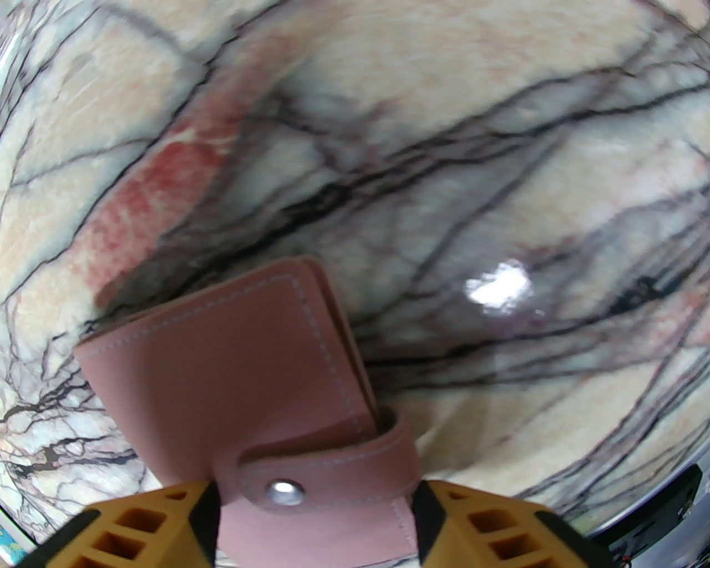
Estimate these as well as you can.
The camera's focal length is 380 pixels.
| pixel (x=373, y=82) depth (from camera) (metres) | 0.069 |
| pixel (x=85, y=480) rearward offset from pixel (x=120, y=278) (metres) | 0.044 |
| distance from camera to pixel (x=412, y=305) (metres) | 0.083 |
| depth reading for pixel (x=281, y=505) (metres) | 0.078 |
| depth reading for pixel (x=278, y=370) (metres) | 0.072 |
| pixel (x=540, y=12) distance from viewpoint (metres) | 0.055 |
